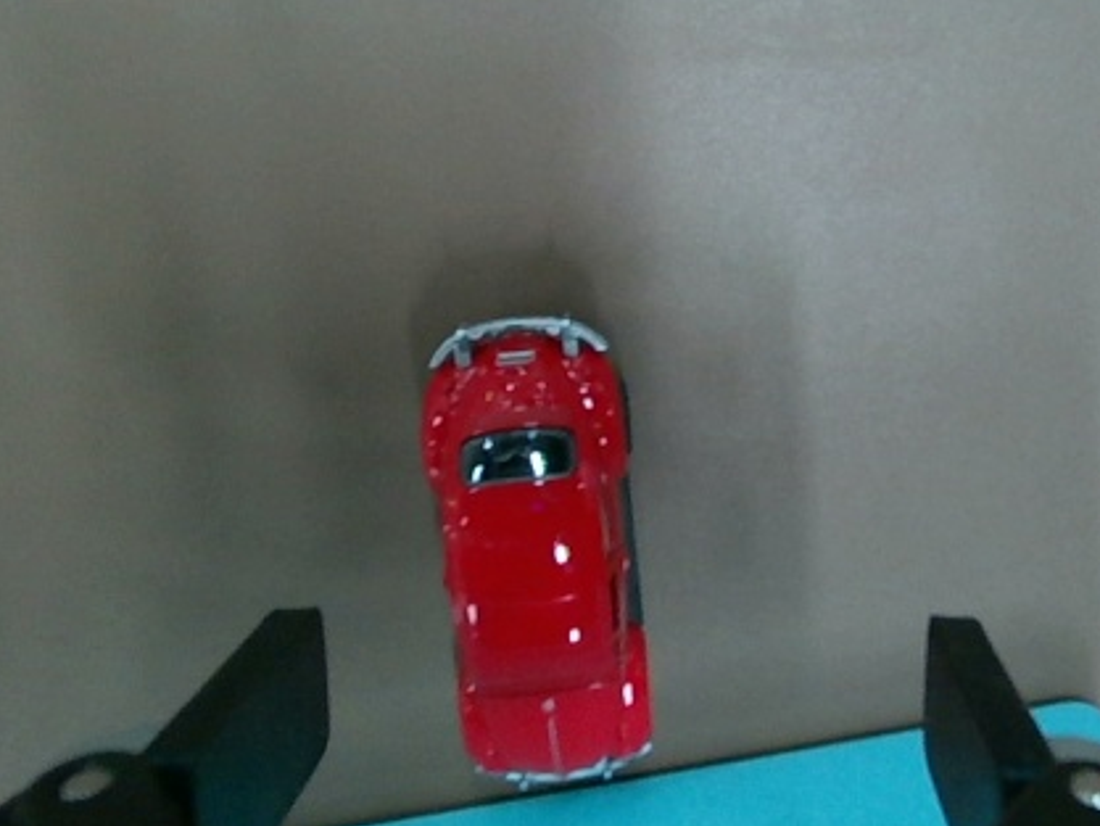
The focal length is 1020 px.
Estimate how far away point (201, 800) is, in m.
0.114
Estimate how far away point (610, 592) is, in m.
0.221
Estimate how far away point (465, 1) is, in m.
0.226
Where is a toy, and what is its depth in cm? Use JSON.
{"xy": [523, 413], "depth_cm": 21.9}
